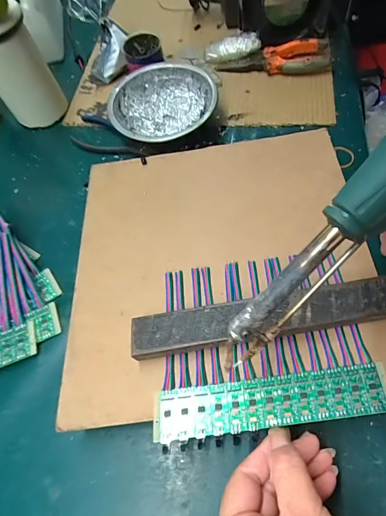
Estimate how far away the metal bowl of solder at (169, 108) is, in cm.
41.0
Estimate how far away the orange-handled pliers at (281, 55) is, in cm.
47.0
